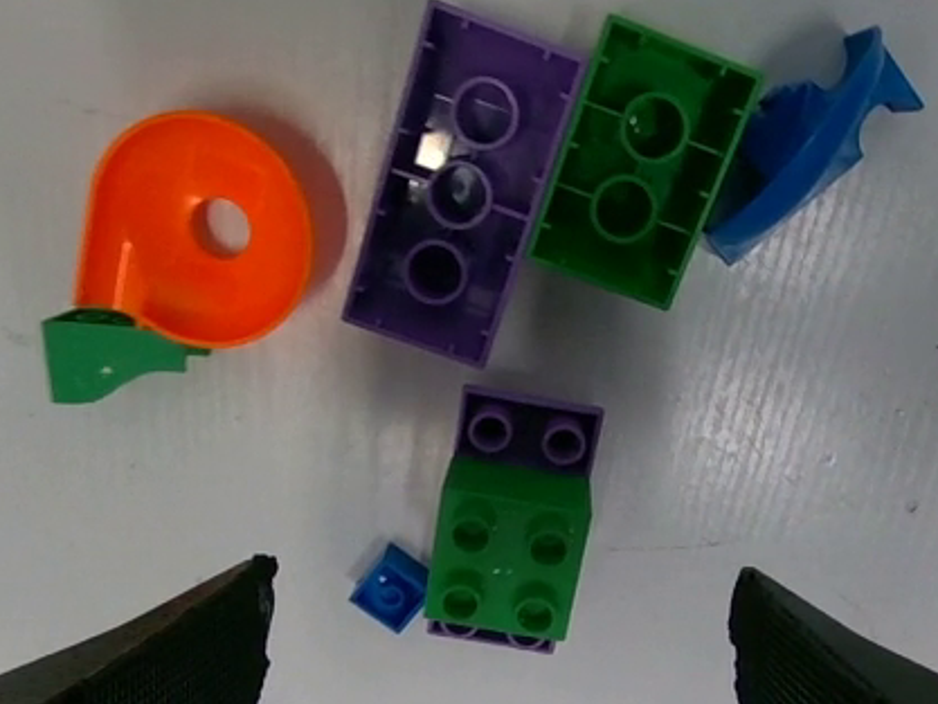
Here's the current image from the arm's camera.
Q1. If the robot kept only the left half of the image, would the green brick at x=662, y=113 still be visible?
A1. no

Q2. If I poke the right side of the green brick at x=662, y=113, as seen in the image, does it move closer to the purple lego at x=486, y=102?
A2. yes

